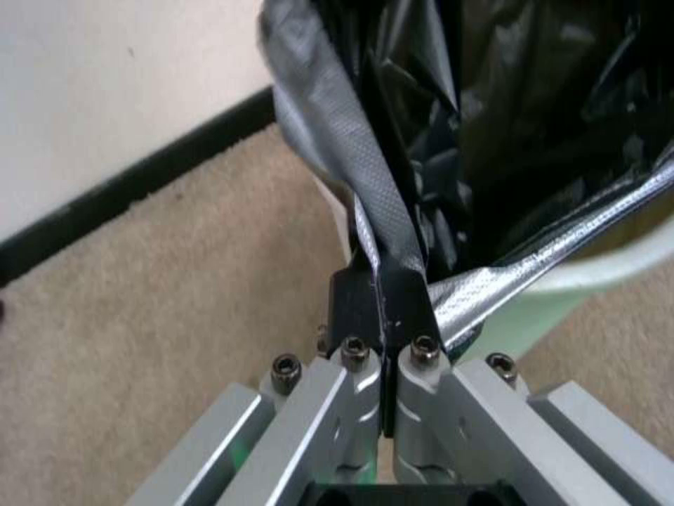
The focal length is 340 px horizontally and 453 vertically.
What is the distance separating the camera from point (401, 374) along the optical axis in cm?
9.9

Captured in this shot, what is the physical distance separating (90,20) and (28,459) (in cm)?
40.3

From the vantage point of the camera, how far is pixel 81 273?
51.7 centimetres

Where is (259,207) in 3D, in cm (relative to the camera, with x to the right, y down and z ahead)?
(-12.1, -5.2, 52.6)

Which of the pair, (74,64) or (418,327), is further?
(74,64)

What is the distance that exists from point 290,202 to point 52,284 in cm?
37.4

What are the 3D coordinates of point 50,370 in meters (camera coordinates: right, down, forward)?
(-0.389, 0.119, 0.458)

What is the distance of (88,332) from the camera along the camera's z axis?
1.559 ft

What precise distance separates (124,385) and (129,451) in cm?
6.5

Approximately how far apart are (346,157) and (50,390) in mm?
519

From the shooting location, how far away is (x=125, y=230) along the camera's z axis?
53.9 cm

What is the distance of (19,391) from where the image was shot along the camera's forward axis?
0.453 metres

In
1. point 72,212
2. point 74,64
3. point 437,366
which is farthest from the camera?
point 72,212

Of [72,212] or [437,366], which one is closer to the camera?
[437,366]

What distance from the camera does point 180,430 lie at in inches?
16.15

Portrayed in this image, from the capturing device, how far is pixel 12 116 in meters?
0.418

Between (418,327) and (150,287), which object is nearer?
(418,327)

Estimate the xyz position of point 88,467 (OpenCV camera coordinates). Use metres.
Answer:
(-0.296, 0.191, 0.403)

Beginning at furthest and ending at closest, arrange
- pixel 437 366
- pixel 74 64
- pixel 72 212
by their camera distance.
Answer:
pixel 72 212 > pixel 74 64 > pixel 437 366

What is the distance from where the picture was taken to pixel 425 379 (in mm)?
98

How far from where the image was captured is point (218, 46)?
1.581ft

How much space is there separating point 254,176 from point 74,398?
333 mm

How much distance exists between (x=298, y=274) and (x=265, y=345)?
0.085 meters
